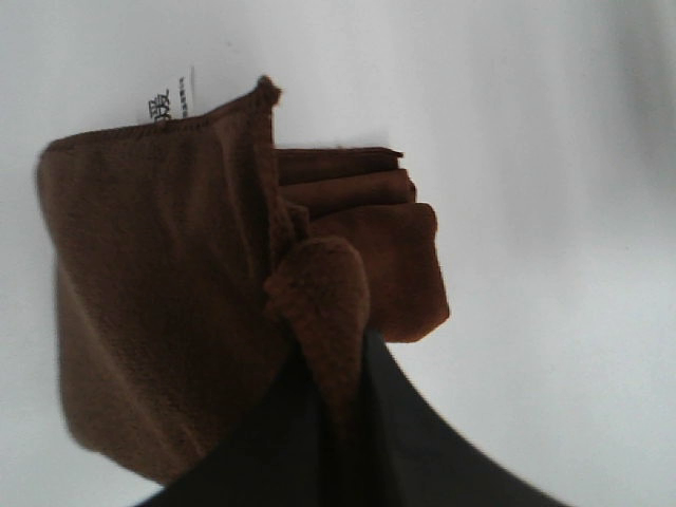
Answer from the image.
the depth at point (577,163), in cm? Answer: 33.5 cm.
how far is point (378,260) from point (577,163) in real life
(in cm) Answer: Somewhere around 16.2 cm.
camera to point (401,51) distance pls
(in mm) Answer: The depth is 292 mm.
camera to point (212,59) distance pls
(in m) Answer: Point (212,59) sits about 0.254 m away.
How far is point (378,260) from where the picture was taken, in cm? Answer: It's 26.2 cm away.
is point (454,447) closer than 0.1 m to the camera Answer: Yes.
